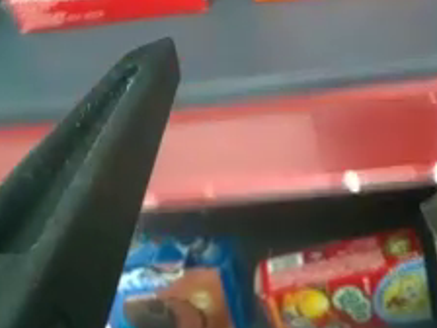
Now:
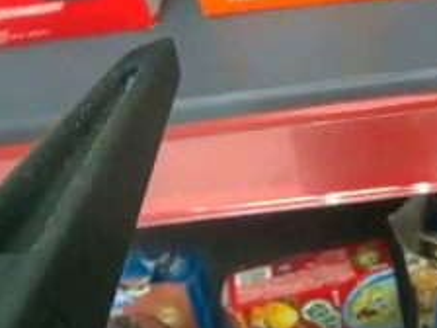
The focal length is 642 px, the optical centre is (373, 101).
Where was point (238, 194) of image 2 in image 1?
[291, 172]
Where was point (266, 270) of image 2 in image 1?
[297, 257]
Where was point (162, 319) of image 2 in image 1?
[196, 303]
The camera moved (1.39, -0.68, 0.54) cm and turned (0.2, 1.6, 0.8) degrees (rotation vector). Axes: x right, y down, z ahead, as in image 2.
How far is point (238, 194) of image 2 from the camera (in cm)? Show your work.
Match in image 1: (291, 172)
Lens distortion: small
Corrected for the turn = (291, 172) rotated by (-0.2, -1.6, -0.8) degrees = (274, 176)
Disparity in x = 274 - 238 = 36 px
Pixels from centre = 274 - 373 = -99 px
Depth = (focal length * move right - pixels from centre * move ahead) / disparity = (642 * 1.39 - (-99) * 0.54) / 36 = (892.38 - (-53.46)) / 36 = 945.84 / 36 = 26.3 cm
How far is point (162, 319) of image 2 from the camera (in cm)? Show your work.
Match in image 1: (196, 303)
Lens distortion: small
Corrected for the turn = (196, 303) rotated by (-0.2, -1.6, -0.8) degrees = (179, 310)
Disparity in x = 179 - 162 = 17 px
Pixels from centre = 179 - 373 = -194 px
Depth = (focal length * move right - pixels from centre * move ahead) / disparity = (642 * 1.39 - (-194) * 0.54) / 17 = (892.38 - (-104.76)) / 17 = 997.14 / 17 = 58.7 cm
